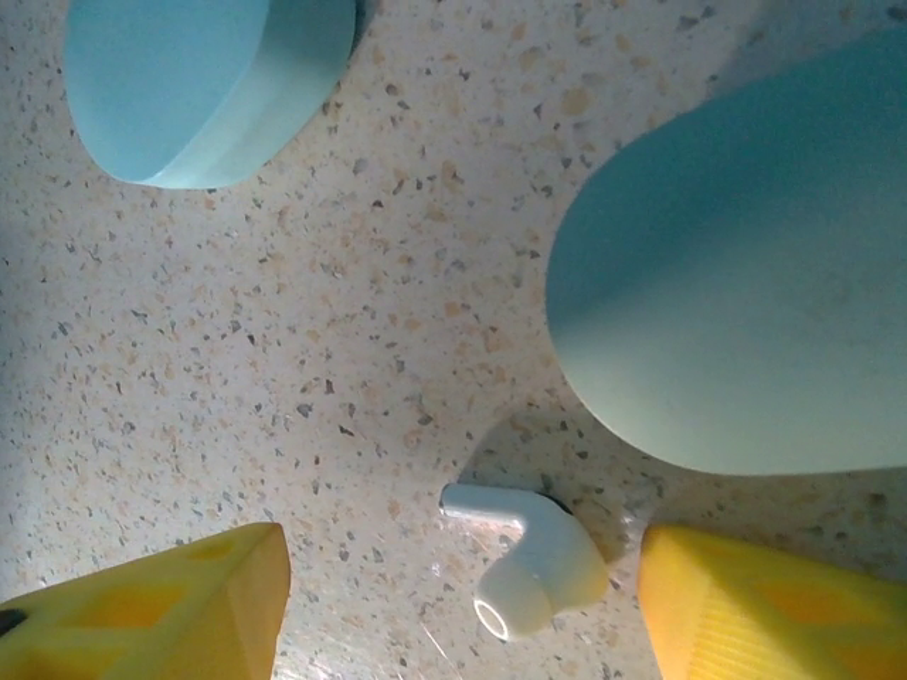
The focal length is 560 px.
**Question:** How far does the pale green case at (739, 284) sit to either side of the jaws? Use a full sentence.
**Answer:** Measured sideways from the fingers, the position of the pale green case at (739, 284) is 3 cm right.

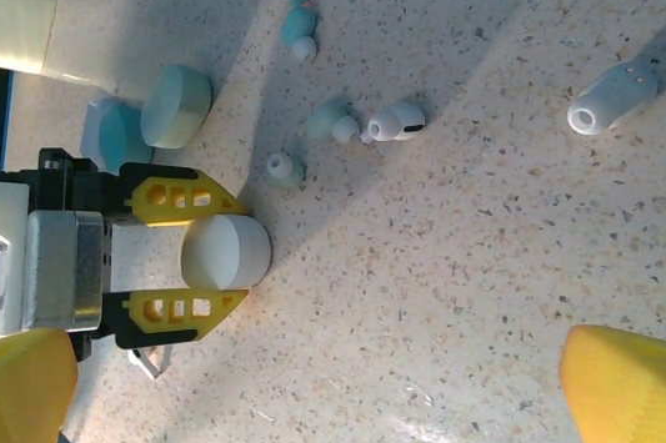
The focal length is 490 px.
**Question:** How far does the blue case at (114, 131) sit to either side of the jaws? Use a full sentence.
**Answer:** Measured sideways from the fingers, the position of the blue case at (114, 131) is 15 cm left.

